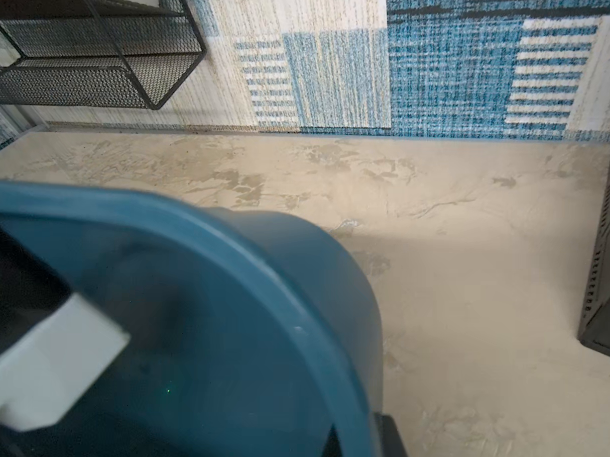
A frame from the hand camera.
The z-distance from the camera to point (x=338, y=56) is 41.9 cm.
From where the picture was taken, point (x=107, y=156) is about 53.4 cm away.
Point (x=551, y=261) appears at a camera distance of 24.1 cm.
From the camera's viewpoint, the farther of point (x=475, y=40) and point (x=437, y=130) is point (x=437, y=130).
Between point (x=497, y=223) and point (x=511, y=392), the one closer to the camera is point (x=511, y=392).
